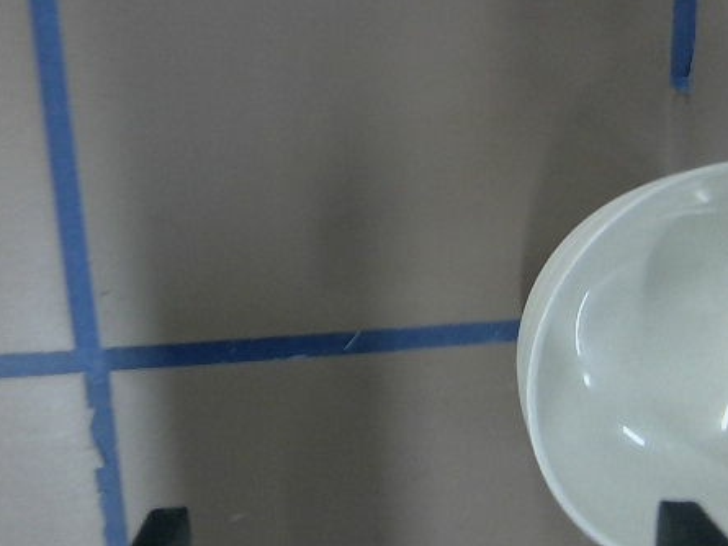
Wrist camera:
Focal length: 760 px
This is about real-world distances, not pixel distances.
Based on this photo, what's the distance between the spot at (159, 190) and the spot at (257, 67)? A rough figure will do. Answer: About 0.07 m.
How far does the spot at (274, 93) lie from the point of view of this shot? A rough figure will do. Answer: About 0.32 m.
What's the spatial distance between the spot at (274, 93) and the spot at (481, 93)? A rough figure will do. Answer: About 0.09 m.
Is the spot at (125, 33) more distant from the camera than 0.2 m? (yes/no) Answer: Yes.
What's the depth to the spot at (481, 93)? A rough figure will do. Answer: About 0.32 m.
